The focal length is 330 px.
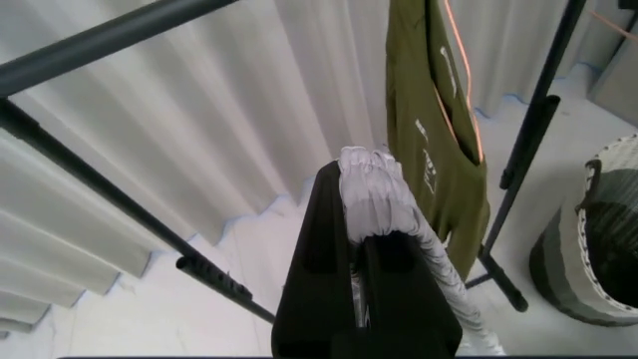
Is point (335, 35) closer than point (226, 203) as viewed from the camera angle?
Yes

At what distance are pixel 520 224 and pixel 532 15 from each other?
0.789 metres

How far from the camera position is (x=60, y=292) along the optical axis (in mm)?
1398

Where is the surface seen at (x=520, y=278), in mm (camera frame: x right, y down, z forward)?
(708, 343, 1118)

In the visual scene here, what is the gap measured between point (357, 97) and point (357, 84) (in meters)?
0.059

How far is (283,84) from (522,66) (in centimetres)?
107.8

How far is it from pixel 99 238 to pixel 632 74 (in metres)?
2.241

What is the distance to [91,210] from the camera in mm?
1212

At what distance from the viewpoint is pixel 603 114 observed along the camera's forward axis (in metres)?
1.413

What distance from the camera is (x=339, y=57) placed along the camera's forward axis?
111.1 cm

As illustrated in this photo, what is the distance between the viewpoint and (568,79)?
1571 mm

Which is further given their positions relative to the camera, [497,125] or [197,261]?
[497,125]

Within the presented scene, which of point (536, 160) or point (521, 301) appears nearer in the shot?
point (521, 301)

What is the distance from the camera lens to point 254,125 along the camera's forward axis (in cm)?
113.6

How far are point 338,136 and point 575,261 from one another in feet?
2.939

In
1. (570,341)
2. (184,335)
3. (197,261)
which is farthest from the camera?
(184,335)

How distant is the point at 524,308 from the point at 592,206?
1.310 feet

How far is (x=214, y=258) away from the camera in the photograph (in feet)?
4.801

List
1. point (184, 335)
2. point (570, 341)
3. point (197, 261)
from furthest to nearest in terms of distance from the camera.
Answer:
point (184, 335), point (570, 341), point (197, 261)

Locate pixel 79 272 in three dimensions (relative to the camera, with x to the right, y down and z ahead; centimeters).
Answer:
(-100.2, 38.6, 133.3)

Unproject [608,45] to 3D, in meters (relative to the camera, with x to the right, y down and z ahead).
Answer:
(1.333, -0.623, 1.468)

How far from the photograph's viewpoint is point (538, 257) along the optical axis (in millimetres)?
1025

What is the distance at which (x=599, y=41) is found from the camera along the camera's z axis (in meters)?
1.481
